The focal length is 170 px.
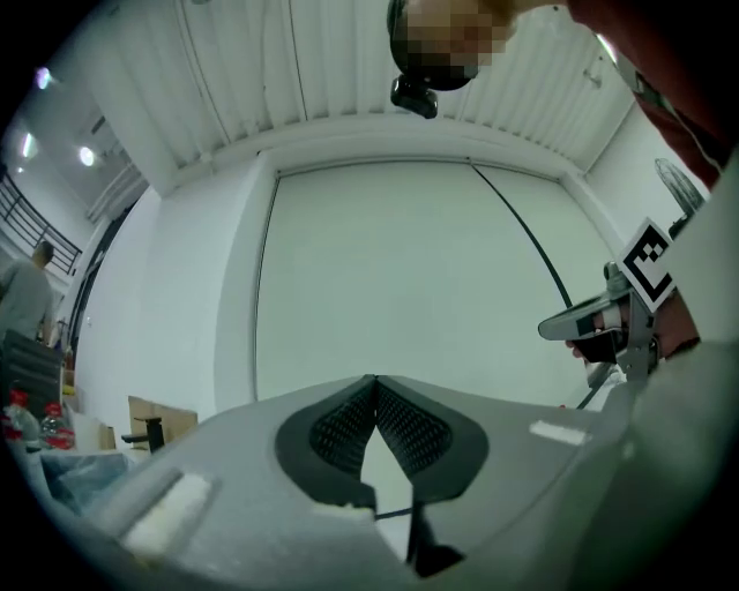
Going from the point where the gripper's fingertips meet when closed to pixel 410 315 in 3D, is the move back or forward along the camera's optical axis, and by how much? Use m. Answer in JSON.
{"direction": "forward", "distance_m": 0.586}

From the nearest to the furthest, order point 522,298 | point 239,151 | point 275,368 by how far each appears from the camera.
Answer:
point 275,368, point 522,298, point 239,151

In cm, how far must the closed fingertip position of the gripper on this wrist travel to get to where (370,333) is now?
56.6

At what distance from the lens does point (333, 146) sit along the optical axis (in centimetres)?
107.9

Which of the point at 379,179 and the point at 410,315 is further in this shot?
the point at 379,179

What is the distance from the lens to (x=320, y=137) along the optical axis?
103.3cm

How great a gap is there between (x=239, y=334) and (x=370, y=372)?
52.7 centimetres

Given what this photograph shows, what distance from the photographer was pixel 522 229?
3.086 ft

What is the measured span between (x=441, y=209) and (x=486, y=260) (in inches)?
16.18

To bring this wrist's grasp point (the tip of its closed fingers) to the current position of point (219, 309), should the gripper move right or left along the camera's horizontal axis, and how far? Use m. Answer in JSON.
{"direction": "left", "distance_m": 0.539}

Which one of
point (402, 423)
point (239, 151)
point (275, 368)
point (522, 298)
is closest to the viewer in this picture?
point (402, 423)

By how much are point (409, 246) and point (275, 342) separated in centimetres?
74.9

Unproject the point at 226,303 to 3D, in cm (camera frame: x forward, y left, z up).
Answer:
(54.0, 53.7, -4.3)

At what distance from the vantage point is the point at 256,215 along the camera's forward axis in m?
0.823

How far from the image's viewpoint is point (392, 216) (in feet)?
3.040

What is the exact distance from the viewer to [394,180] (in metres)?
1.085

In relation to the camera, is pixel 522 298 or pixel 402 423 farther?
pixel 522 298

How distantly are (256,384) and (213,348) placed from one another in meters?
0.238

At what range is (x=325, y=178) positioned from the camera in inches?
43.17

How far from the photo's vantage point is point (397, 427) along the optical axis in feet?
0.271

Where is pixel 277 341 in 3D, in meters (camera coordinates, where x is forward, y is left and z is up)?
(0.645, 0.380, -0.202)

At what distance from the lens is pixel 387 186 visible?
105.2 cm

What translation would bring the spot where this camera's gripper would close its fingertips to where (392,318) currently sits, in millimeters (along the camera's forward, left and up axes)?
(581, -76, -53)

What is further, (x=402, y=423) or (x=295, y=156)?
(x=295, y=156)

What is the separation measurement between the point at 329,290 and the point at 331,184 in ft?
2.636

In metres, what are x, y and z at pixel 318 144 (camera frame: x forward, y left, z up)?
(1.046, 0.397, 1.100)

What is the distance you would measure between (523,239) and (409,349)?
1055 millimetres
